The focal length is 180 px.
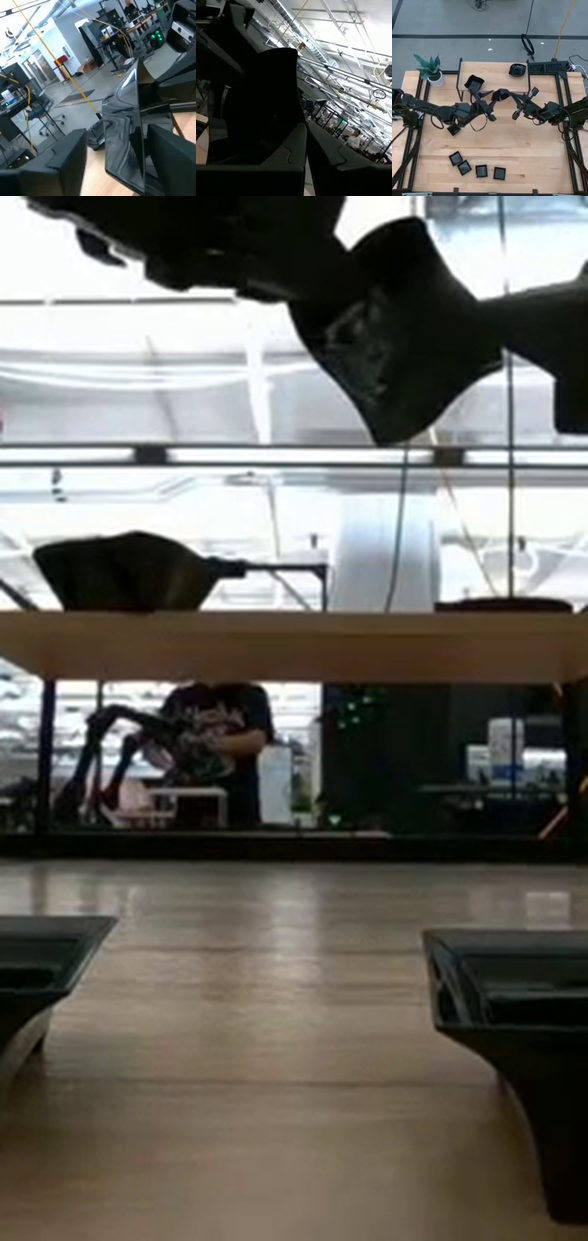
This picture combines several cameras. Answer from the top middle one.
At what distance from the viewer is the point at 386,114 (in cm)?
454.4

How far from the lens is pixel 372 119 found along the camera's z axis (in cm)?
475.0

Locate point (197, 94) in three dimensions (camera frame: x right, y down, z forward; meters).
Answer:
(-1.669, -0.052, 2.974)

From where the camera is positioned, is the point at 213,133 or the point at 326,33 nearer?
the point at 213,133

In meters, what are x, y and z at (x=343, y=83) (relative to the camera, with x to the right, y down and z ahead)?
(1.443, -0.440, 5.232)

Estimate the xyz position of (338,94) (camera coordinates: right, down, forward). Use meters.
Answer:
(1.316, -0.120, 5.233)

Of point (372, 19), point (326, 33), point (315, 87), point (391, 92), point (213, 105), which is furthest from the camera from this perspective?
point (315, 87)

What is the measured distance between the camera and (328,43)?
4.781 meters

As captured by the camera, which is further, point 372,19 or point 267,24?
point 267,24

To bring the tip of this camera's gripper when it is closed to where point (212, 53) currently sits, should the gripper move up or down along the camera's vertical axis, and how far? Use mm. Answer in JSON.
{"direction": "up", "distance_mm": 52}

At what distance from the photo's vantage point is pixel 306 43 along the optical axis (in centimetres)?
497.6

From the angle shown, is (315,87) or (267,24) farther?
(315,87)

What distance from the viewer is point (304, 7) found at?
4.216 meters

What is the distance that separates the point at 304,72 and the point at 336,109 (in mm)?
1458

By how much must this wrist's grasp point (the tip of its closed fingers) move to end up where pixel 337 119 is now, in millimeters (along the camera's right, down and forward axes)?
(1210, 603, 4898)

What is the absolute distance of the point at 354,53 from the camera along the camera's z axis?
441.5 cm

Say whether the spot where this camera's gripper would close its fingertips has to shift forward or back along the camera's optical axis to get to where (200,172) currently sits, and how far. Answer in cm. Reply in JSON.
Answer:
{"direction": "back", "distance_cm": 7.5}

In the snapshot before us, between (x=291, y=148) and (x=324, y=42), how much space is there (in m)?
5.087

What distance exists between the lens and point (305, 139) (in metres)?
0.081

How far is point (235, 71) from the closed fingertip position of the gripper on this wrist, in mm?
68

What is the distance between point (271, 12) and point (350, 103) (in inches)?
131.15

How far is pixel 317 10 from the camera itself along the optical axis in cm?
400.8

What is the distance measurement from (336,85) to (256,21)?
2924mm

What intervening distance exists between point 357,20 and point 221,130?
3.982 metres

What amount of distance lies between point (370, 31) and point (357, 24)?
0.288m

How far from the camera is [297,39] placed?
4.977 meters

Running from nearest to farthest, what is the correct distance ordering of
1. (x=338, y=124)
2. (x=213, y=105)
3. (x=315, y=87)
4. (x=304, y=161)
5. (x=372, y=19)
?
1. (x=304, y=161)
2. (x=213, y=105)
3. (x=372, y=19)
4. (x=338, y=124)
5. (x=315, y=87)
